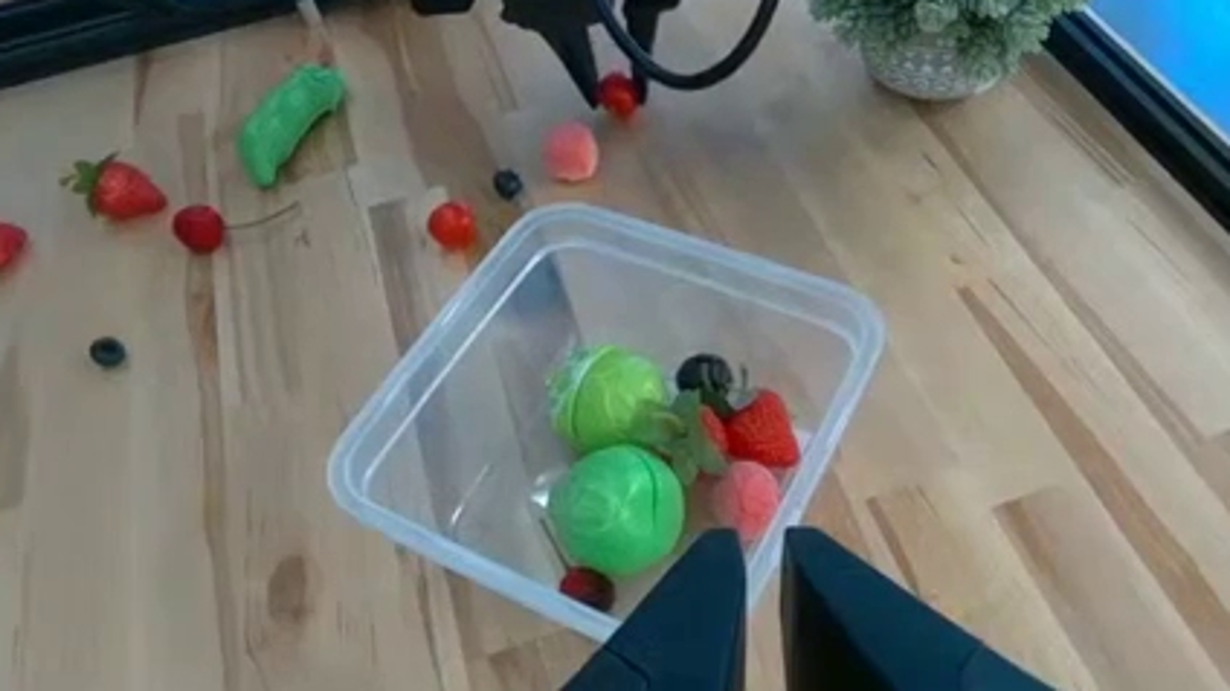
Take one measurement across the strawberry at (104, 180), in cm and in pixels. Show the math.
Actual size ≈ 4.8 cm
Opposite edges: (80, 160), (143, 213)
Apparent size = √((143 - 80)² + (213 - 160)²) = 82 px
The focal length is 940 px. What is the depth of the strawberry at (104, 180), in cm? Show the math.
Depth = focal length · actual size / apparent size = 940 · 4.8 / 82 = 55.0 cm
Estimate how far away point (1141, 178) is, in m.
0.499
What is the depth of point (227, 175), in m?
0.563
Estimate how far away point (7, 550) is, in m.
0.422
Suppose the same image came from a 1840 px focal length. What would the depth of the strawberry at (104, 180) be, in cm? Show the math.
Depth = focal length · actual size / apparent size = 1840 · 4.8 / 82 = 107.7 cm
